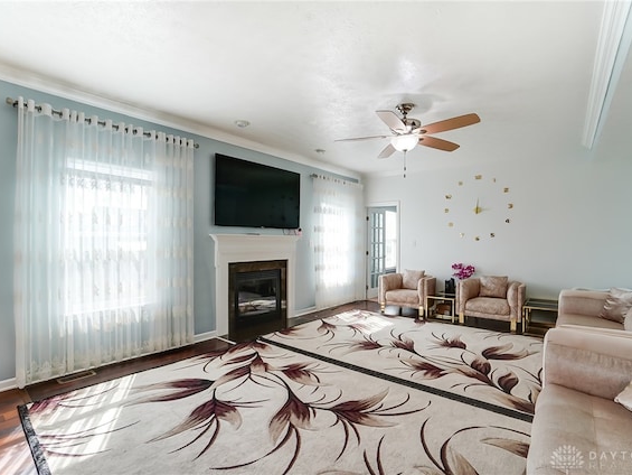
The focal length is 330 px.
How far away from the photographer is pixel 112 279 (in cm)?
337

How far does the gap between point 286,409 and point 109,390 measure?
1571mm

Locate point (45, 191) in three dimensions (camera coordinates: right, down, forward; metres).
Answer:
(-2.43, -0.42, 2.97)

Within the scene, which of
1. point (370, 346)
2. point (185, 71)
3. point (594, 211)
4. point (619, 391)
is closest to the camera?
point (619, 391)

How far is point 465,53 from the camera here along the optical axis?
244 centimetres

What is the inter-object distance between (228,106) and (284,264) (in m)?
2.57

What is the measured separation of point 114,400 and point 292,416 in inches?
57.4

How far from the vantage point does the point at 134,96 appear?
335cm

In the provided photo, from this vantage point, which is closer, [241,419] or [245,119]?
[241,419]

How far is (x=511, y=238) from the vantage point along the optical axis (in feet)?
18.0

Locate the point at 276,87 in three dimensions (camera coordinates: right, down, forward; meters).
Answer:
(-0.36, -1.39, 3.08)

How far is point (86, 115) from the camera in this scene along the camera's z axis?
3269 millimetres

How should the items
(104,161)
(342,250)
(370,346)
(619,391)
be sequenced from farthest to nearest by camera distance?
1. (342,250)
2. (370,346)
3. (104,161)
4. (619,391)

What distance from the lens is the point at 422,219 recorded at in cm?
640

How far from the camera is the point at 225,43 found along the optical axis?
240 cm

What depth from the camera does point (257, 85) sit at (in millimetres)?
3044

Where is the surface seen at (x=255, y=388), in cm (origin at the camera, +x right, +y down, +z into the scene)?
(-52, 130, 287)

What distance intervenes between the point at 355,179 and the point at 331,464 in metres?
5.68

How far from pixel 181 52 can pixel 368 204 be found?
16.7 feet

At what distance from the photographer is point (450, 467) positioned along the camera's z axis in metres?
1.87

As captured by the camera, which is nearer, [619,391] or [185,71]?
[619,391]

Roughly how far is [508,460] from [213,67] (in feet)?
11.3
